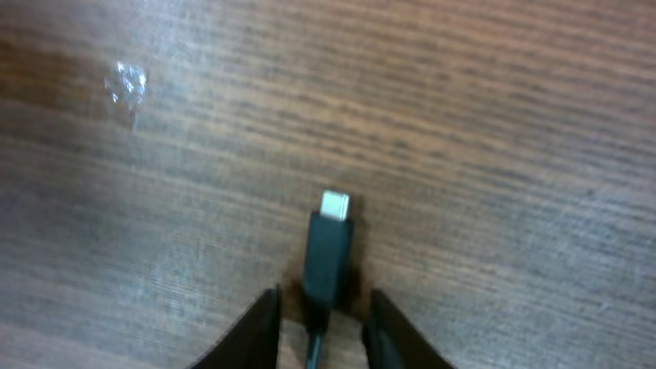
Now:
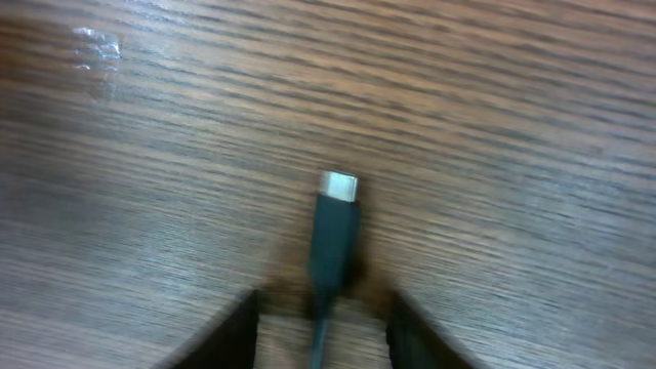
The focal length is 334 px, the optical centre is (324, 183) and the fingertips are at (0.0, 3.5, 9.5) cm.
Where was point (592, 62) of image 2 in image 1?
[581, 111]
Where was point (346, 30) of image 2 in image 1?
[356, 74]
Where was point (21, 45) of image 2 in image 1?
[57, 78]
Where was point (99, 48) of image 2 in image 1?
[129, 82]
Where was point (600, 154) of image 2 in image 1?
[591, 195]
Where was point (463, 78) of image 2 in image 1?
[462, 121]
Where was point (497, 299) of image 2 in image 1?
[493, 333]
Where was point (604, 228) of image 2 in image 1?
[597, 266]
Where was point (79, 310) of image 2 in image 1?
[86, 329]
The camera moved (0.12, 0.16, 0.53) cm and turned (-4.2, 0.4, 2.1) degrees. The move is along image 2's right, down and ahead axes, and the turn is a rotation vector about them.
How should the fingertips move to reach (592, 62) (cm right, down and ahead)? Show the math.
Match in image 1: (581, 111)
Lens distortion: small
With the camera's turn undone = (581, 111) rotated by (4.2, -0.4, -2.1) degrees = (579, 76)
Parallax in y = 76 - 62 = 14 px
Pixels from centre = 76 - 183 = -107 px
Depth = (focal length · move down - pixels from centre · move ahead) / parallax = (334 · 0.16 - (-107) · 0.53) / 14 = (53.44 - (-56.71)) / 14 = 110.15 / 14 = 7.9 cm
Right of the camera = (x - centre x) · depth / focal length = (592 - 324) · 7.9 / 334 = 6.3 cm
Down from the camera = (y - centre y) · depth / focal length = (62 - 183) · 7.9 / 334 = -2.9 cm
Offset = (right, down, depth) - fingertips = (6.3, -2.9, 7.9) - (0.0, 3.5, 9.5) = (6.3, -6.4, -1.6) cm
Between the fingers? no
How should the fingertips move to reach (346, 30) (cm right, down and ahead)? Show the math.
Match in image 1: (356, 74)
Lens distortion: small
With the camera's turn undone = (356, 74) rotated by (4.2, -0.4, -2.1) degrees = (350, 45)
Parallax in y = 45 - 30 = 15 px
Pixels from centre = 45 - 183 = -138 px
Depth = (focal length · move down - pixels from centre · move ahead) / parallax = (334 · 0.16 - (-138) · 0.53) / 15 = (53.44 - (-73.14)) / 15 = 126.58 / 15 = 8.4 cm
Right of the camera = (x - centre x) · depth / focal length = (346 - 324) · 8.4 / 334 = 0.6 cm
Down from the camera = (y - centre y) · depth / focal length = (30 - 183) · 8.4 / 334 = -3.8 cm
Offset = (right, down, depth) - fingertips = (0.6, -3.8, 8.4) - (0.0, 3.5, 9.5) = (0.6, -7.3, -1.1) cm
Between the fingers? no
